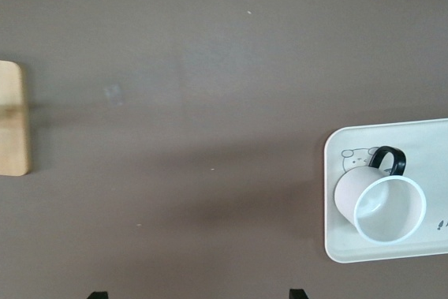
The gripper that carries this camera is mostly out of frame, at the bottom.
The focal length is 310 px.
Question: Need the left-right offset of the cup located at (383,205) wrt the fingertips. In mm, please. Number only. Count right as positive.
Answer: 264

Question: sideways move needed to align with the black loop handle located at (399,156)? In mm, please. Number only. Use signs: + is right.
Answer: 240

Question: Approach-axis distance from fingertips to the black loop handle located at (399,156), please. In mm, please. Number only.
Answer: 233

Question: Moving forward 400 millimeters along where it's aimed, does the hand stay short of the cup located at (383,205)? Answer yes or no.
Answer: no

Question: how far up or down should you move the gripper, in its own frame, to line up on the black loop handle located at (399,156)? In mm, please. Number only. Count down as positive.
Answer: -74

